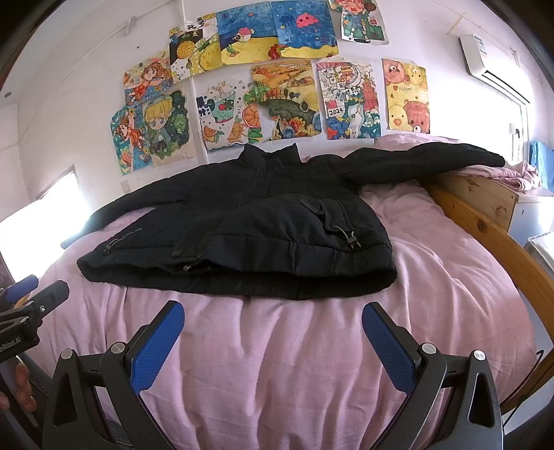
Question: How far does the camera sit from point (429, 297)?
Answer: 16.9 cm

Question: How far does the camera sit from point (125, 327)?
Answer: 20.0 cm

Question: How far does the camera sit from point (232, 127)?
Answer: 82.4 cm

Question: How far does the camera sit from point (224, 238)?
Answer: 24.2 cm

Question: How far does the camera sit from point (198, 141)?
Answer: 85.7 cm

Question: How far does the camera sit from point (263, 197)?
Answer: 54.3 cm

